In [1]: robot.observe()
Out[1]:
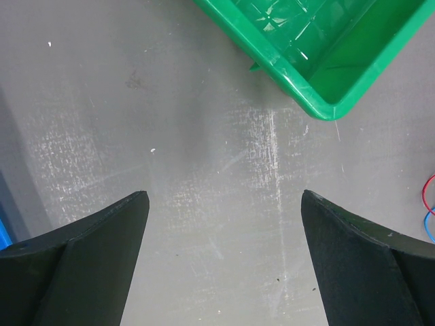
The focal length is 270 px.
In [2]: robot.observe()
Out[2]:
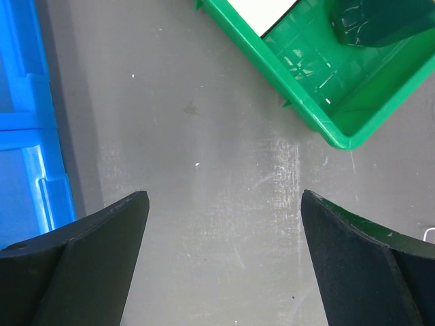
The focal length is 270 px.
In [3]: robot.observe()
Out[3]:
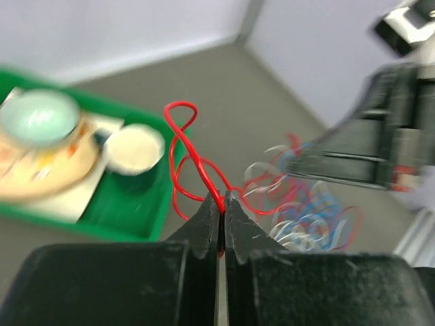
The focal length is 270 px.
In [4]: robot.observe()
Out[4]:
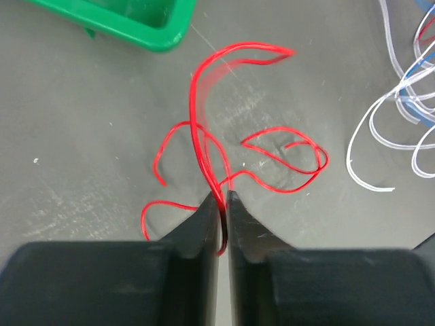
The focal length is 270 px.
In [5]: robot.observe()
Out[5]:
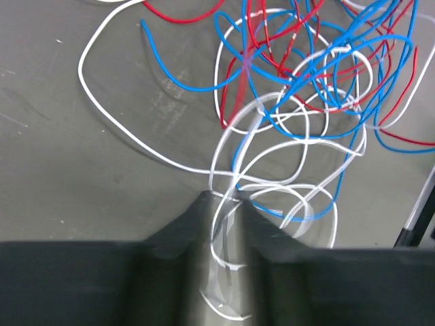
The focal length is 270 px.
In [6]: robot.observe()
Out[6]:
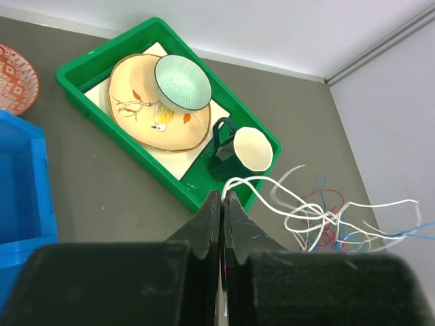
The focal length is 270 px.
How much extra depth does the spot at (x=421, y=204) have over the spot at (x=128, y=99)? Approx. 27.2 cm.
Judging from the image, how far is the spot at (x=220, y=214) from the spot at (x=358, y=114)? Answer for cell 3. Approx. 17.0 cm.
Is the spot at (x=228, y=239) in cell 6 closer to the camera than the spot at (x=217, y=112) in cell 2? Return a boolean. True
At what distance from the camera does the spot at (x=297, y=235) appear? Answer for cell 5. Approx. 20.6 cm.
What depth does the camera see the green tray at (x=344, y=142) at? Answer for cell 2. Approx. 22.2 cm.
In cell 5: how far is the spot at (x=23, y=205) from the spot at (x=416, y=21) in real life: Approx. 31.7 cm.
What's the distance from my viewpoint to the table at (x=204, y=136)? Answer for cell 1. Approx. 23.0 cm.
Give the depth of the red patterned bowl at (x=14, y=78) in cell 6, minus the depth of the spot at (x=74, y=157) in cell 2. 11.9 cm.
